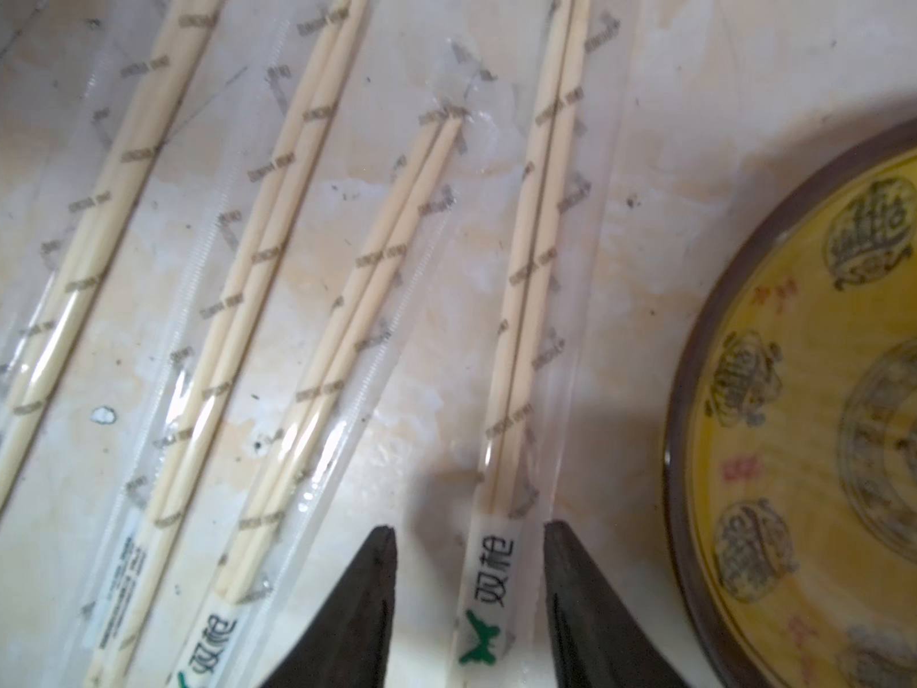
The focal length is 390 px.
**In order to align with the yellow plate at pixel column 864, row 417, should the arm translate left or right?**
The yellow plate at pixel column 864, row 417 lies to the gripper's right.

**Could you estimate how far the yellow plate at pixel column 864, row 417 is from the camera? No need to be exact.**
The range from the camera to the yellow plate at pixel column 864, row 417 is 4 inches.

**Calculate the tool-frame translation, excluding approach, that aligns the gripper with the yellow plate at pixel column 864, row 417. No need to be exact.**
The sideways and vertical offset from the gripper's axis to the yellow plate at pixel column 864, row 417 is 4 inches to the right and 1 inch up.

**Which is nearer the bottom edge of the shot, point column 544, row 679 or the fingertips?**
Point column 544, row 679 is nearer the bottom of the shot than the fingertips.

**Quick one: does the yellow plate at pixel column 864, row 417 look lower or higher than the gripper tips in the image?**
In the image, the yellow plate at pixel column 864, row 417 appears higher than the gripper tips.

